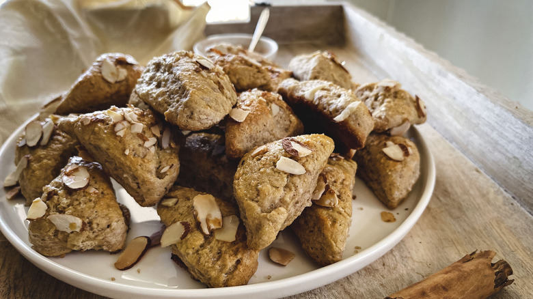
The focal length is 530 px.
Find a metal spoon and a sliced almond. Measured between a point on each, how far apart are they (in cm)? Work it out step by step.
Metal spoon: at (259, 29), depth ≈ 51.3 cm
Sliced almond: at (207, 213), depth ≈ 26.9 cm
Gap across the image ≈ 15.0 cm
Depth gap = 51.3 - 26.9 = 24.4 cm
Total distance = √(gap across the image² + depth gap²) = √(15.0² + 24.4²) = 28.6 cm
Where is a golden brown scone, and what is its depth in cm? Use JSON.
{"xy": [130, 149], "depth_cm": 27.4}
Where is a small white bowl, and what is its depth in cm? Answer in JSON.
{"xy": [238, 40], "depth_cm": 53.7}
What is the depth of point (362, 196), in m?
0.326
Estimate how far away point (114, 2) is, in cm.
53.1
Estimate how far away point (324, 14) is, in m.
0.630
